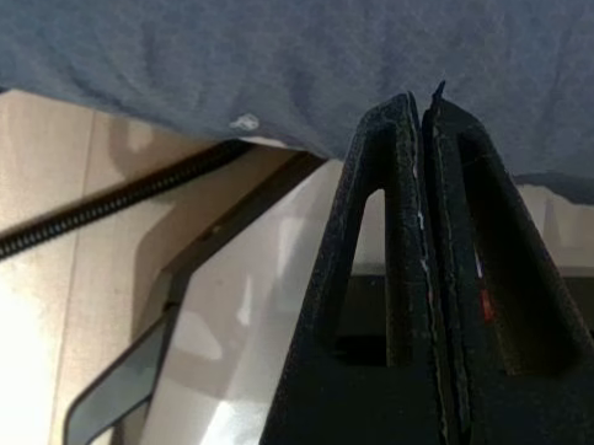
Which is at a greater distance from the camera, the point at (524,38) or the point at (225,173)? The point at (225,173).
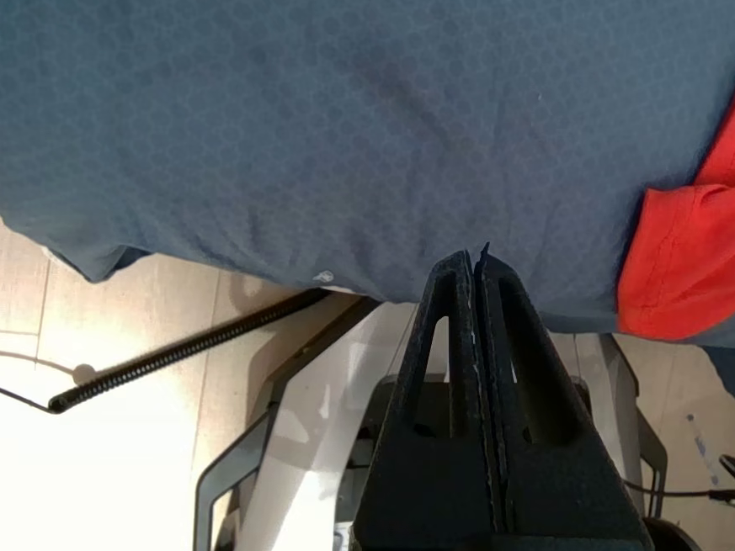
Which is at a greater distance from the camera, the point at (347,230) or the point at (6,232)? The point at (6,232).
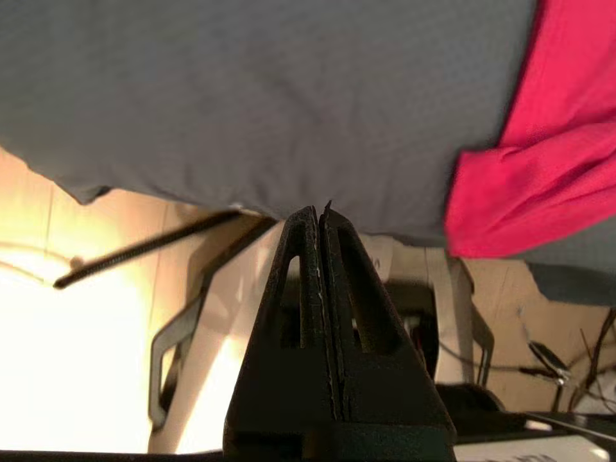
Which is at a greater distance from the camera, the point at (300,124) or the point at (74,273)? The point at (74,273).
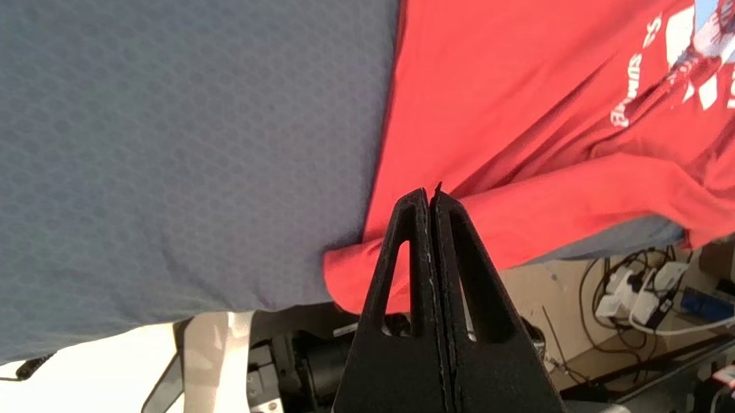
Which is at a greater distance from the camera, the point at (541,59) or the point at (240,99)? The point at (541,59).
